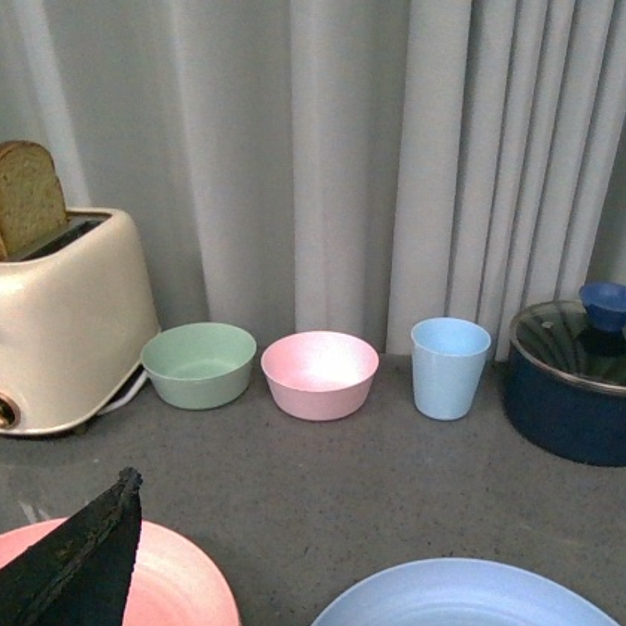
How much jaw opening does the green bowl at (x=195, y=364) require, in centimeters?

11 centimeters

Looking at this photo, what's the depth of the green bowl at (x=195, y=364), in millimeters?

650 millimeters

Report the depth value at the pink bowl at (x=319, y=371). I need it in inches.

25 inches

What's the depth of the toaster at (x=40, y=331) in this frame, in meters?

0.49 meters

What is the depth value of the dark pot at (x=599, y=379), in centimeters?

49 centimeters

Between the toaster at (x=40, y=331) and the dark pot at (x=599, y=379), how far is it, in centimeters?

46 centimeters

